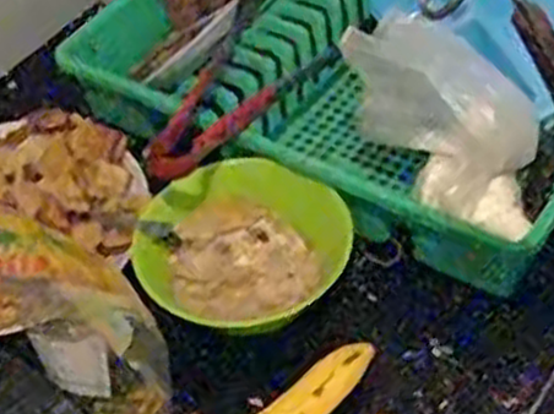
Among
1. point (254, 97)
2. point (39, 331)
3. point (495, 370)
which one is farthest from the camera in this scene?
point (254, 97)

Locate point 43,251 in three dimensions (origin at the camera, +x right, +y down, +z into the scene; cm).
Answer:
(-13.5, 2.6, 55.7)

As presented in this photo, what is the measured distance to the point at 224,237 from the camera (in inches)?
27.91

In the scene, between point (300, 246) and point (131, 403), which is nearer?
point (131, 403)

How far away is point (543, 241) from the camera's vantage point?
644 millimetres

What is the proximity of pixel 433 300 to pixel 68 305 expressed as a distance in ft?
0.862

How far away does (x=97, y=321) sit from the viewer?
589mm

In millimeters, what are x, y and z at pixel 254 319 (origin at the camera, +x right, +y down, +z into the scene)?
(-15, 76, 641)

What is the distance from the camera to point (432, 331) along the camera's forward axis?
68.3 centimetres

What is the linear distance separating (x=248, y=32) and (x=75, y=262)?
0.364 meters

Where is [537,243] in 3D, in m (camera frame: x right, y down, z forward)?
(0.178, 0.025, 0.643)

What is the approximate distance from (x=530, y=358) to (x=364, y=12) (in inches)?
15.02

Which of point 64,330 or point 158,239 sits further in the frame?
point 158,239

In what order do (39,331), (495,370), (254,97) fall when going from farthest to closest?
(254,97) → (495,370) → (39,331)

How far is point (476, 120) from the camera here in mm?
626

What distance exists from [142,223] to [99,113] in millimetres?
159

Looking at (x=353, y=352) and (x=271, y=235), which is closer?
(x=353, y=352)

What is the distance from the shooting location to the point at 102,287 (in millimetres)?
561

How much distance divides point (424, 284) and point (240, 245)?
0.454 ft

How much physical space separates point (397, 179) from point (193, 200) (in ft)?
0.500

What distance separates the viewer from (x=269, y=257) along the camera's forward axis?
0.699 metres

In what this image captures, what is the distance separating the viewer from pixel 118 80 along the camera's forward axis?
77.4 cm

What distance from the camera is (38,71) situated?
3.014ft
